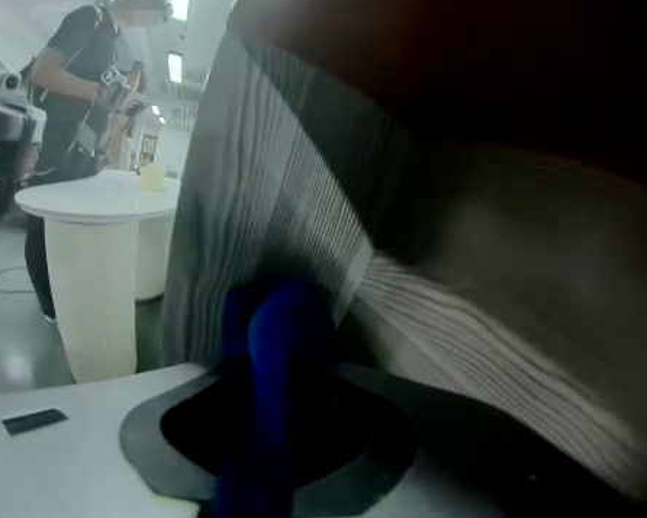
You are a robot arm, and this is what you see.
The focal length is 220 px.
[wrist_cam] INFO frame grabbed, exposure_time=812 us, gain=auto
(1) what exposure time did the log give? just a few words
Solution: 812 us
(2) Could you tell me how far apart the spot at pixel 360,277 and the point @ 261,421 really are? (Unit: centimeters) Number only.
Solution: 11.4
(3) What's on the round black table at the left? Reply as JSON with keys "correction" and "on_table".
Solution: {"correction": "the table is white, not black", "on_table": "a small pale yellow object"}
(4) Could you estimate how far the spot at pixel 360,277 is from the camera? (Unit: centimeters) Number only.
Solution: 16.5
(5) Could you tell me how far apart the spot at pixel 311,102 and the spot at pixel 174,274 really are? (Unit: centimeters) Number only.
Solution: 11.2
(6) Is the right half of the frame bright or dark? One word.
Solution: Dark
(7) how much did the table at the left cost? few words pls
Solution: Can't tell from the photo.
